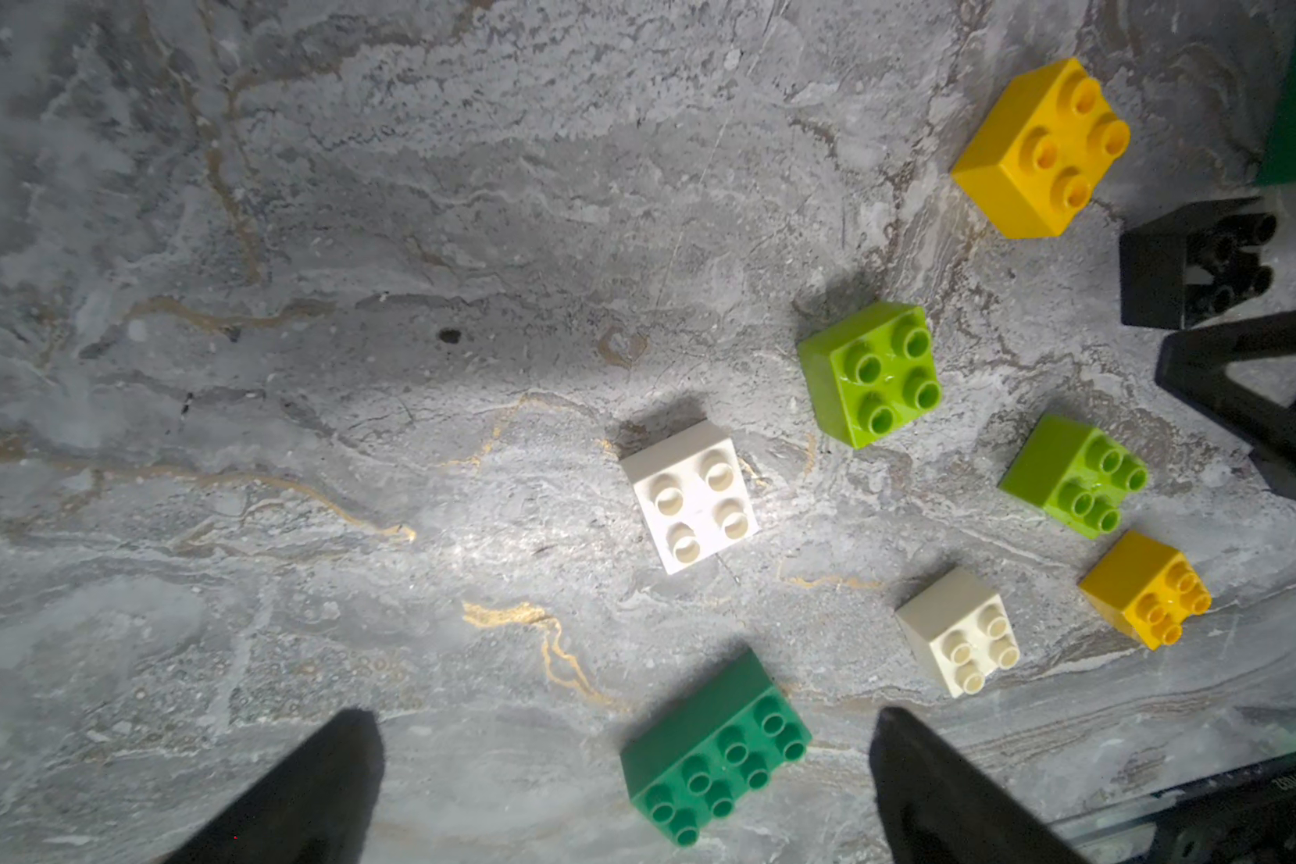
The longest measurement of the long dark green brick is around 6.4 centimetres.
